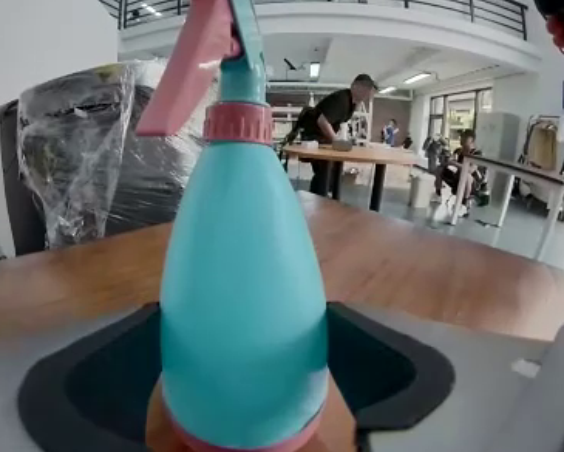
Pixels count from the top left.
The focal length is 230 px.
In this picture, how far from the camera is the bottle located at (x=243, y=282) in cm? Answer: 6.9
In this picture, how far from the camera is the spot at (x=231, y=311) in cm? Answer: 6.8
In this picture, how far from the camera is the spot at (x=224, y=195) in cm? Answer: 7.4
